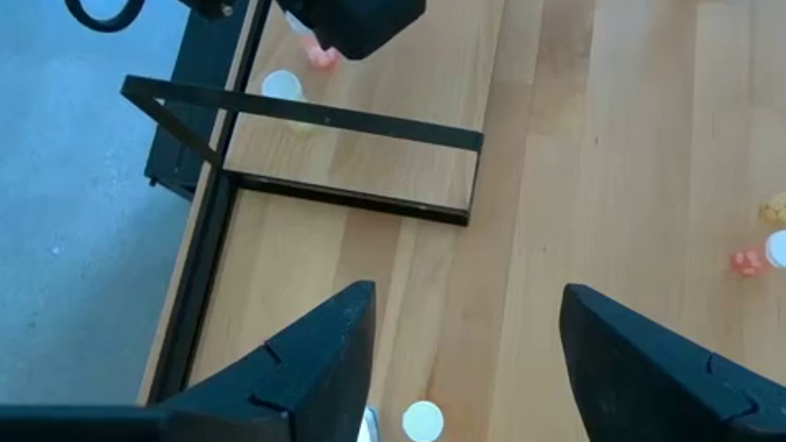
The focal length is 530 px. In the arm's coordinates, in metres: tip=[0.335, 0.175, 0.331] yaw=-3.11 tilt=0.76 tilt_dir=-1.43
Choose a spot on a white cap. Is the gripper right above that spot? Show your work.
White cap: at (785, 245)
Where the gripper would land: (484, 405)
Gap right in the picture ≈ 0.221 m
Gap up in the picture ≈ 0.102 m
Picture right, in the arm's axes = (cos(yaw), sin(yaw)) = (cos(-3.11), sin(-3.11)) = (-1.000, -0.032)
Picture up, in the arm's axes = (-sin(yaw), cos(yaw)) = (0.032, -1.000)
Move = gap right × picture right + gap up × picture up = 0.221 × (-1.000, -0.032) + 0.102 × (0.032, -1.000) = (-0.218, -0.109) m
Target = tip + move = (0.335, 0.175) + (-0.218, -0.109) = (0.117, 0.066) m
Distance to move = √((-0.218)² + (-0.109)²) = 0.244 m
Lined up (within 0.02 m)? 0.244 ≥ 0.02, so no
